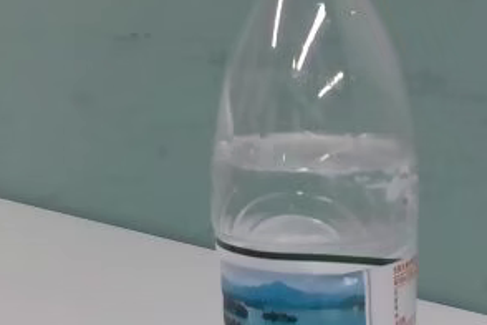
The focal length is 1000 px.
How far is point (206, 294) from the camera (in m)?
0.673
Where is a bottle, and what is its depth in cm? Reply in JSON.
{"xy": [313, 153], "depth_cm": 28.3}
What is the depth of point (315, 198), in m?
0.282
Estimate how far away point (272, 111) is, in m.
0.282
